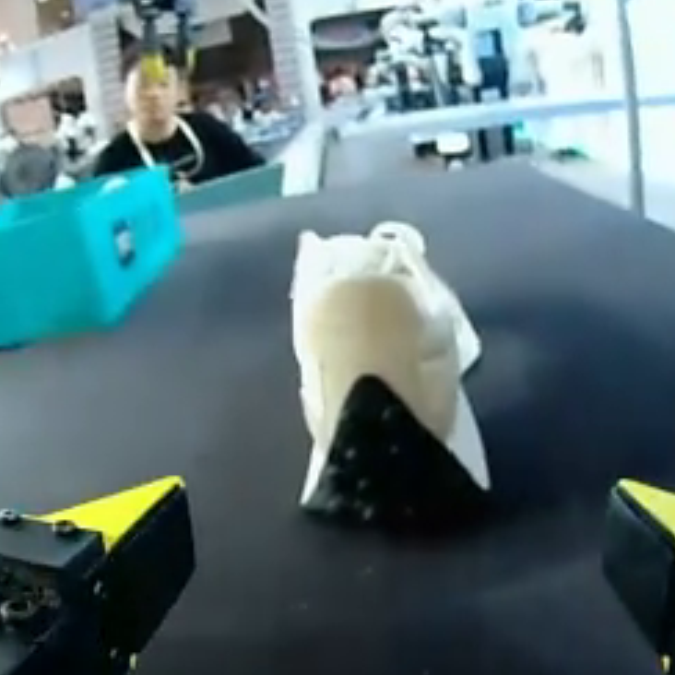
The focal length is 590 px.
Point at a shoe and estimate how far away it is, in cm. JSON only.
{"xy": [385, 336], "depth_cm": 24.4}
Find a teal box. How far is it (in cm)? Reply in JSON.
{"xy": [59, 261], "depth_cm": 54.9}
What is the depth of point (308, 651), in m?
0.195
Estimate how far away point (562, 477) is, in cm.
28.0
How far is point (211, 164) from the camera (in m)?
1.753
